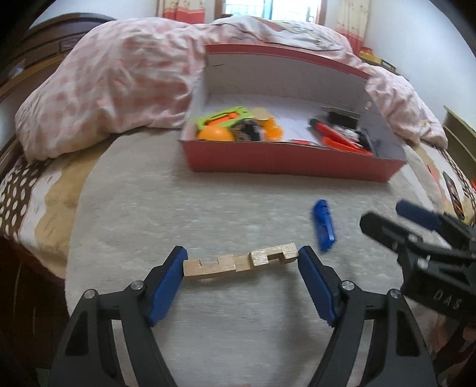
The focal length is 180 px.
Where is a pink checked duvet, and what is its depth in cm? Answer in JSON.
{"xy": [113, 83], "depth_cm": 18.4}
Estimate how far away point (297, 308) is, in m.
0.107
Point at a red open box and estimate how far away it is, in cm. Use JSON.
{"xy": [285, 162], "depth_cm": 17.7}
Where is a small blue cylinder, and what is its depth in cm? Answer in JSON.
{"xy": [323, 224], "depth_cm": 14.3}
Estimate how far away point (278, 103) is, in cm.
25.6
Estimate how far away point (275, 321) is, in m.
0.101
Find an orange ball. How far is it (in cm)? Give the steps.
Location: (215, 135)
Opposite edges: (198, 131), (232, 134)
Span in the image = √((232 - 198)² + (134 - 131)²) = 34 px
Physical span ≈ 3.5 cm
Distance from the camera = focal length × physical span / span in the image = 180 × 3.5 / 34 = 18.5 cm
